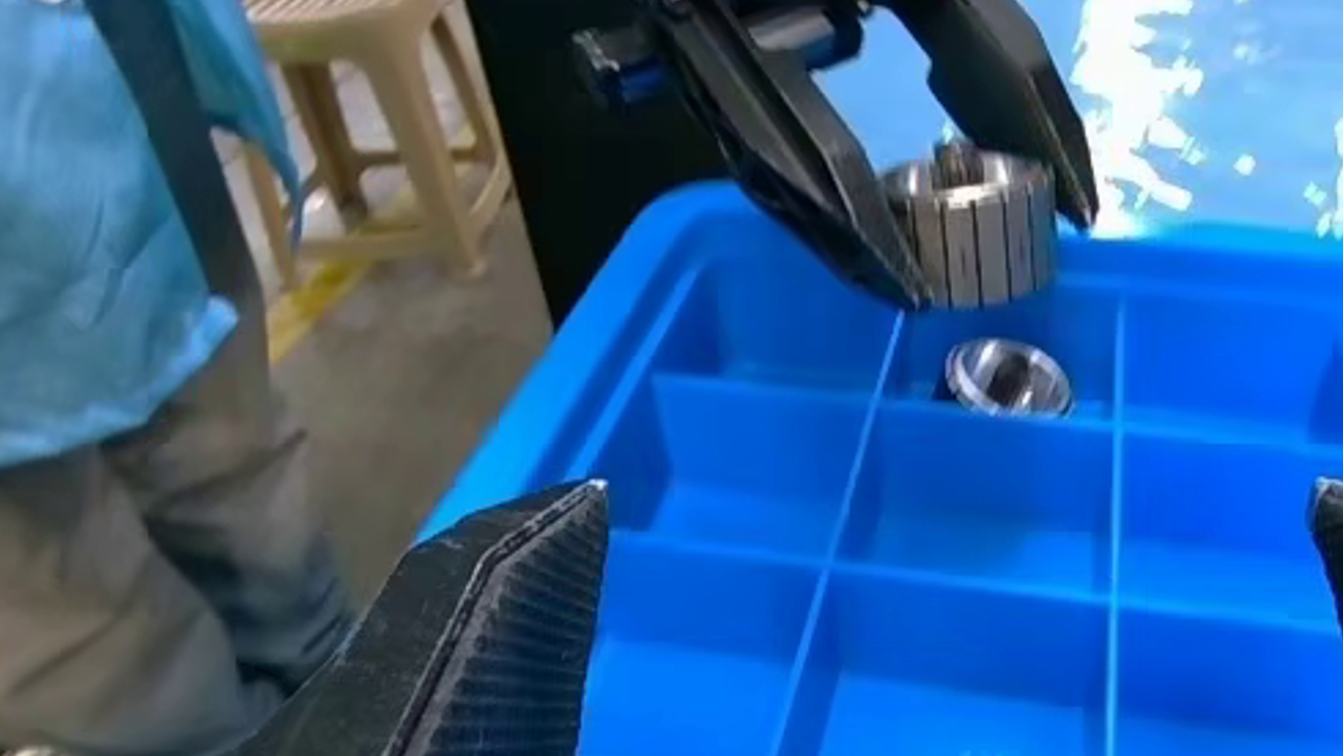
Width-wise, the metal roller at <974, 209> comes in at 0.029 m.
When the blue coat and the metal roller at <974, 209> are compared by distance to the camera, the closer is the metal roller.
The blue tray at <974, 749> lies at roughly 0.209 m from the camera.
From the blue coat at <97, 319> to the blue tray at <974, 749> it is 0.643 m.
